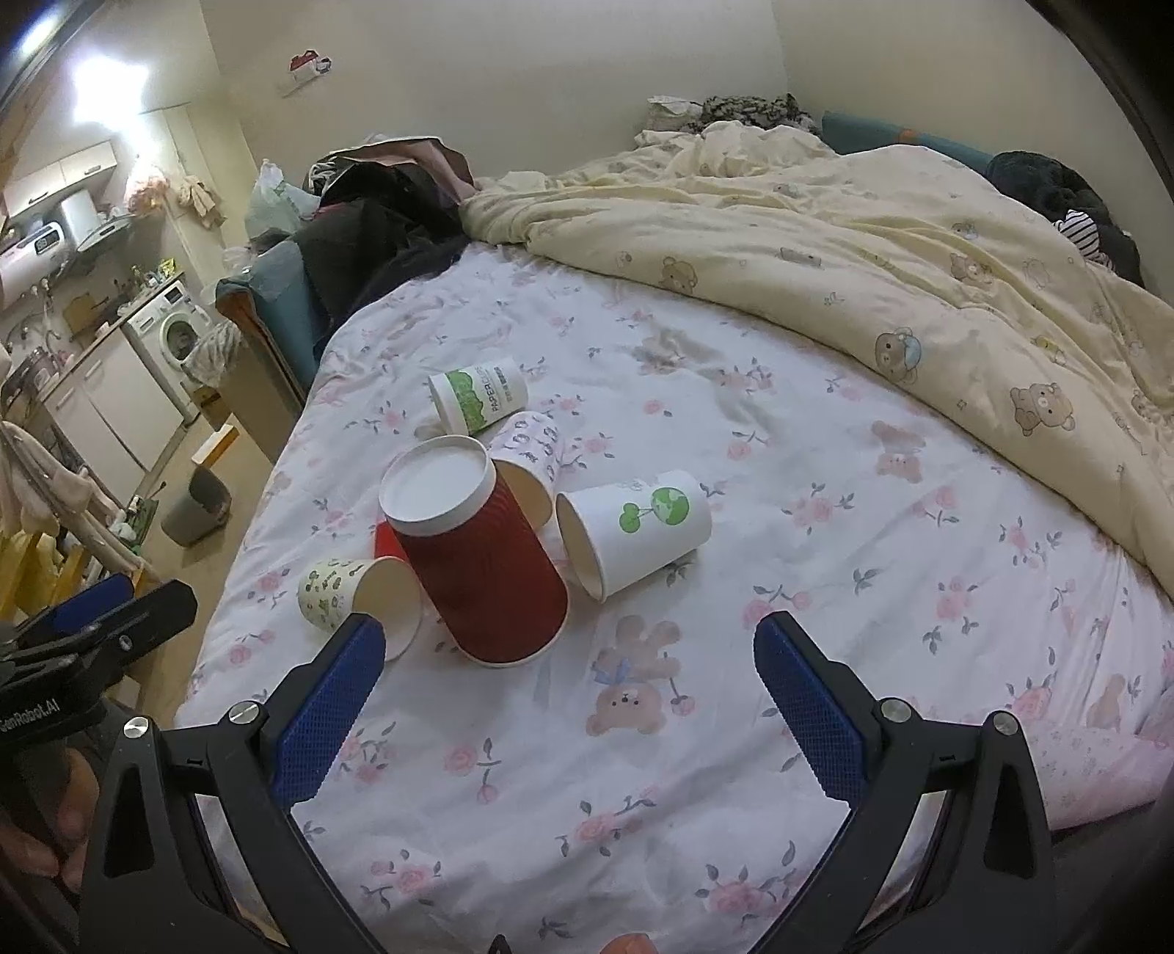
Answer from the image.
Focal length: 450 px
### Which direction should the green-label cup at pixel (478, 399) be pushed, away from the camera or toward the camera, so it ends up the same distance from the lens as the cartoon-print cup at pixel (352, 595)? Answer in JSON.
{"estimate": "toward the camera"}

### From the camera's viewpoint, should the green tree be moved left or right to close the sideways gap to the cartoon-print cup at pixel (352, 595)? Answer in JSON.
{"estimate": "left"}

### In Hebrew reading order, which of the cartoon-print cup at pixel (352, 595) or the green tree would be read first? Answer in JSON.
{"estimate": "the green tree"}

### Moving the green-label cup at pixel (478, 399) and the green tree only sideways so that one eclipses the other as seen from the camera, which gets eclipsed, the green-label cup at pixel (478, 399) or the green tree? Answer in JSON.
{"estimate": "the green-label cup"}

